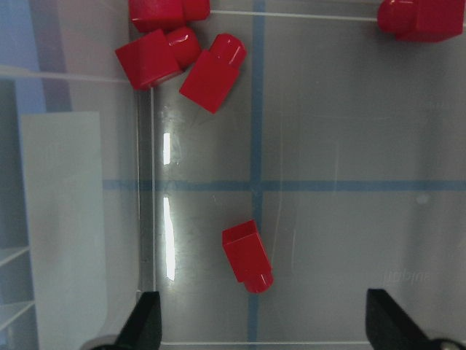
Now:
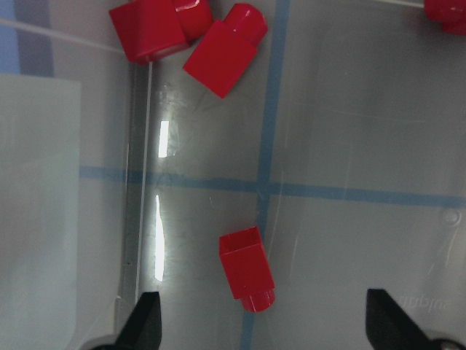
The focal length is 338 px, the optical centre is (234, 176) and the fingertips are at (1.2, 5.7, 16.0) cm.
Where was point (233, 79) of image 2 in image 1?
[221, 98]
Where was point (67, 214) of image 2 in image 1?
[95, 218]
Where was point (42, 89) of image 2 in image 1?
[73, 121]
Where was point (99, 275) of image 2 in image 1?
[121, 271]
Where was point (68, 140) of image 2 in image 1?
[93, 158]
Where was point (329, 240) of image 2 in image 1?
[319, 227]
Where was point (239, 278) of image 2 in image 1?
[240, 264]
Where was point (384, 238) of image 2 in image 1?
[367, 221]
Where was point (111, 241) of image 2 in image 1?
[129, 242]
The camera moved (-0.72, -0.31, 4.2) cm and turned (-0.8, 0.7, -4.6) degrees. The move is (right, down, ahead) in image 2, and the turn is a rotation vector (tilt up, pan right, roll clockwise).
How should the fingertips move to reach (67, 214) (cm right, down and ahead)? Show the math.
In image 1: (95, 218)
Lens distortion: small
Without the rotation = (95, 218) rotated by (0.8, -0.7, 4.6) degrees = (88, 202)
Parallax in x = 88 − 67 = 21 px
Pixels from centre = 88 − 234 = -146 px
Depth = (focal length × move right − pixels from centre × move ahead) / parallax = (338 × (-0.72) − (-146) × 4.2) / 21 = (-243.36 − (-613.2)) / 21 = 369.84 / 21 = 17.6 cm
Right of the camera = (x − centre x) × depth / focal length = (67 − 234) × 17.6 / 338 = -8.7 cm
Down from the camera = (y − centre y) × depth / focal length = (214 − 176) × 17.6 / 338 = 2.0 cm
From the fingertips = (right, down, depth) − fingertips = (-8.7, 2.0, 17.6) − (1.2, 5.7, 16.0) = (-9.9, -3.7, 1.6) cm
If I closed now, would that point be between the fingertips? no
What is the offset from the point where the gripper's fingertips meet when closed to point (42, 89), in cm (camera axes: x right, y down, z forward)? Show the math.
In image 1: (73, 121)
Lens distortion: small
Without the rotation = (73, 121) rotated by (0.8, -0.7, 4.6) degrees = (73, 103)
Parallax in x = 73 − 42 = 31 px
Pixels from centre = 73 − 234 = -161 px
Depth = (focal length × move right − pixels from centre × move ahead) / parallax = (338 × (-0.72) − (-161) × 4.2) / 31 = (-243.36 − (-676.2)) / 31 = 432.84 / 31 = 14.0 cm
Right of the camera = (x − centre x) × depth / focal length = (42 − 234) × 14.0 / 338 = -8.0 cm
Down from the camera = (y − centre y) × depth / focal length = (89 − 176) × 14.0 / 338 = -3.6 cm
From the fingertips = (right, down, depth) − fingertips = (-8.0, -3.6, 14.0) − (1.2, 5.7, 16.0) = (-9.2, -9.3, -2.0) cm
If I closed now, would that point be between the fingertips? no
